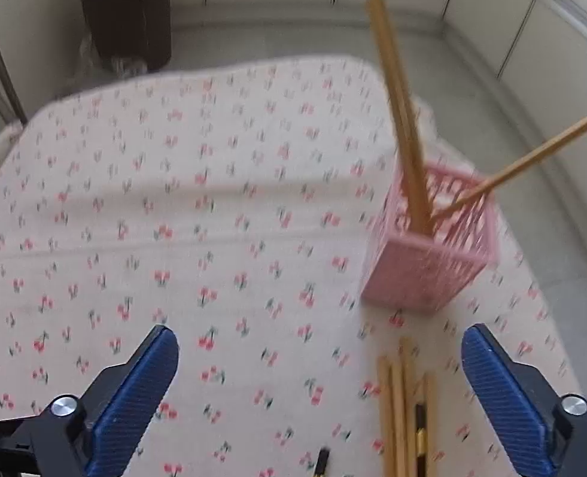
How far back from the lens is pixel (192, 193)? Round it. 13 in
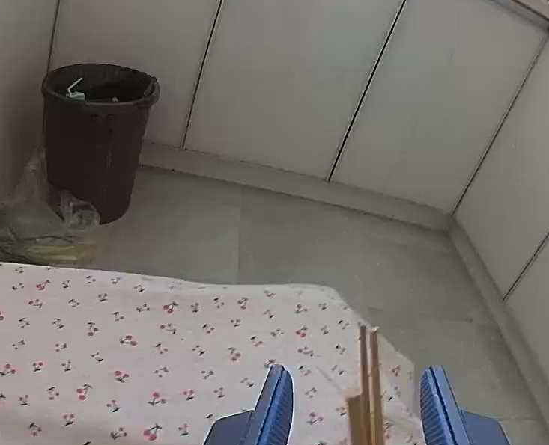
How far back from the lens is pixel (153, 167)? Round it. 48 in
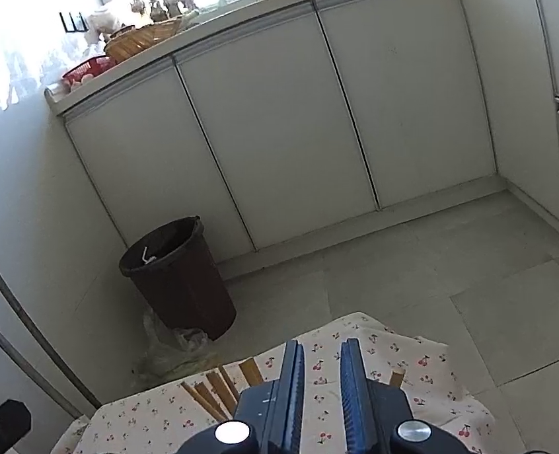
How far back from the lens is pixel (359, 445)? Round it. 3 in
